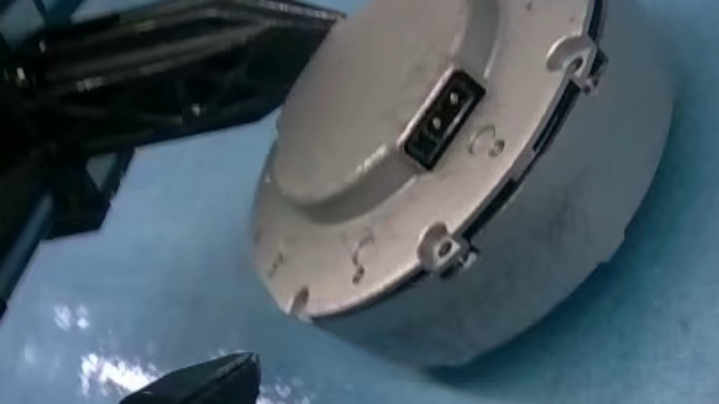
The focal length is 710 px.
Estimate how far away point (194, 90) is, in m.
0.159
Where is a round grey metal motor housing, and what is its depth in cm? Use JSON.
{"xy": [464, 161], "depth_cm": 12.4}
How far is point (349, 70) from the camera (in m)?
0.148
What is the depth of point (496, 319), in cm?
13.8
